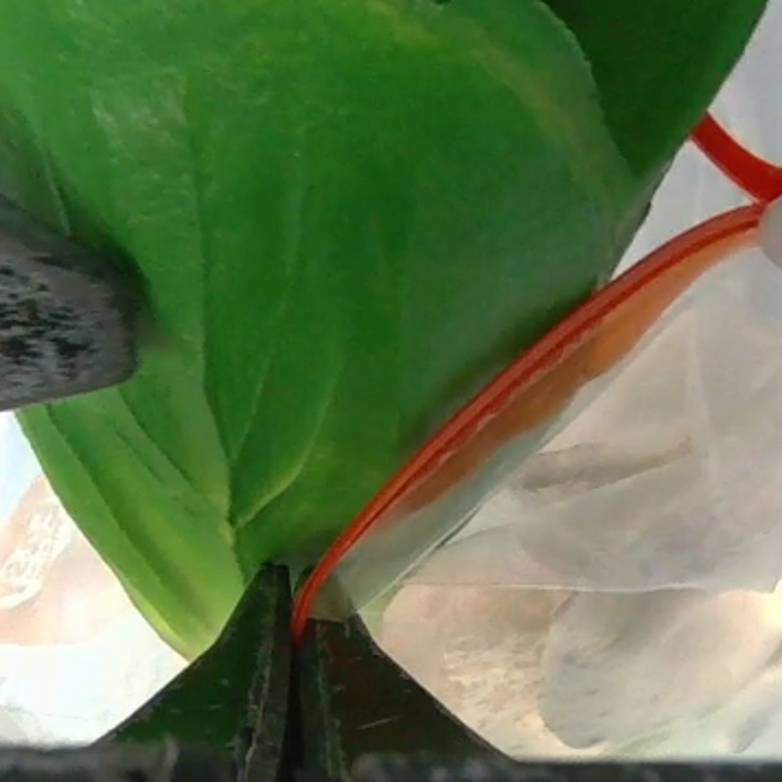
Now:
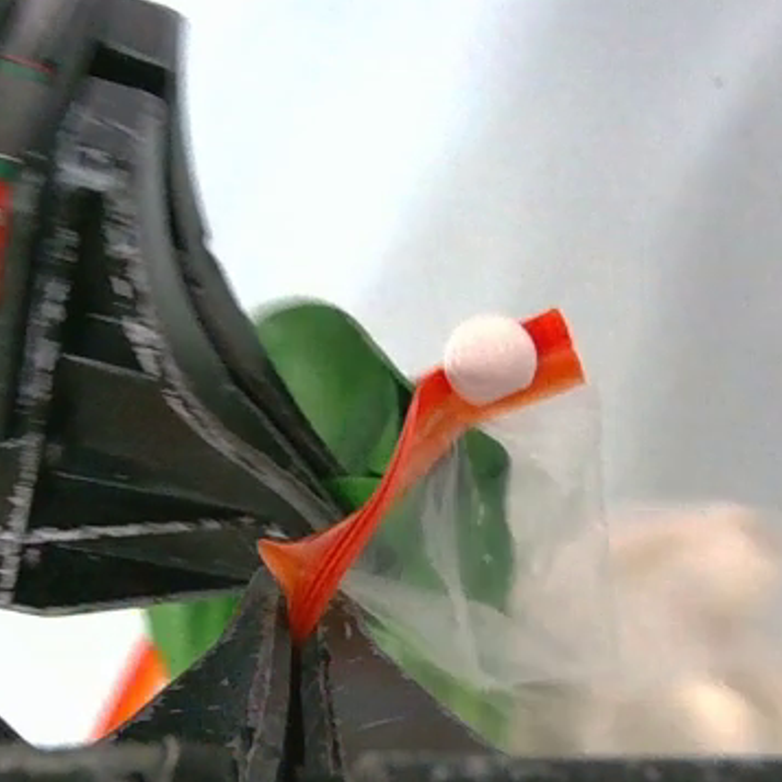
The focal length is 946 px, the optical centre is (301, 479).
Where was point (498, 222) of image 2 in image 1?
hidden
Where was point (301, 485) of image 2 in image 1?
moved
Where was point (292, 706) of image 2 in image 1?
on the gripper
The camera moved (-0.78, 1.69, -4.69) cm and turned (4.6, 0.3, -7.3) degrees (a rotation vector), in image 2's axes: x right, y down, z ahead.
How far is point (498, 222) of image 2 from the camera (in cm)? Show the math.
Same point in image 1: hidden, so can't triangulate
Depth by eye ≈ 48.0 cm
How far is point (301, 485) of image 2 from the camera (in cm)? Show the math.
Same point in image 1: it moved, so can't triangulate
Depth by eye ≈ 16.9 cm
